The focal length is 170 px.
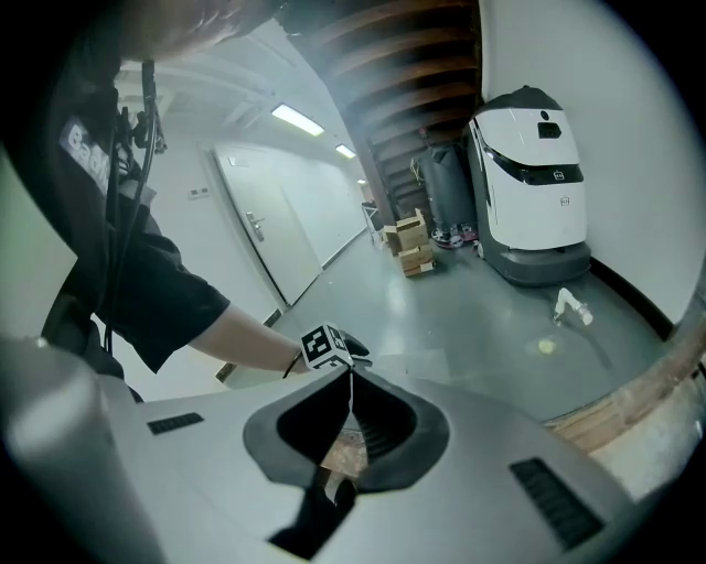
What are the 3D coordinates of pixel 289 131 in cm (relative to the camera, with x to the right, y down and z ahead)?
(-105.7, -253.0, 213.6)

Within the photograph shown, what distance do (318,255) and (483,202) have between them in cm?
214.1

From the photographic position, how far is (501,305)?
0.736 m

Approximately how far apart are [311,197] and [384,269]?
5.893 feet

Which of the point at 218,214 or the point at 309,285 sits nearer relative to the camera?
the point at 218,214

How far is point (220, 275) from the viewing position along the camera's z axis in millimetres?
1246

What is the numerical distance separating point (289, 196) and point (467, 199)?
212.6 cm

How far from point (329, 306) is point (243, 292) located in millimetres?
838

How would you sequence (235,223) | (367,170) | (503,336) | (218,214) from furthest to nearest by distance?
(367,170)
(235,223)
(218,214)
(503,336)

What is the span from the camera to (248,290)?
148.3 cm

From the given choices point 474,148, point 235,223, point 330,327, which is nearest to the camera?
point 330,327

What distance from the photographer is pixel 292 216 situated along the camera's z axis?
208.7 centimetres

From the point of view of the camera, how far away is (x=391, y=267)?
1738mm

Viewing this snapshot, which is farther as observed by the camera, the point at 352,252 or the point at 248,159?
the point at 352,252

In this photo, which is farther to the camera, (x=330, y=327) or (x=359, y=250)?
(x=359, y=250)

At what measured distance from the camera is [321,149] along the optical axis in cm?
303.9

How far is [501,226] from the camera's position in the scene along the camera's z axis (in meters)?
0.759

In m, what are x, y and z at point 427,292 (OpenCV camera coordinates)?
(0.523, 0.065, 1.126)

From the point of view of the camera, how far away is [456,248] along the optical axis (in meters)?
1.509

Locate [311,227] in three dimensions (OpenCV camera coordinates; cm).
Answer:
(-63.0, -84.9, 244.8)

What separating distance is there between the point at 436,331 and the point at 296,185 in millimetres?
2556

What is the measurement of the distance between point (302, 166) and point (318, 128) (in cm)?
67.8

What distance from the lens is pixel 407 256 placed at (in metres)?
1.336
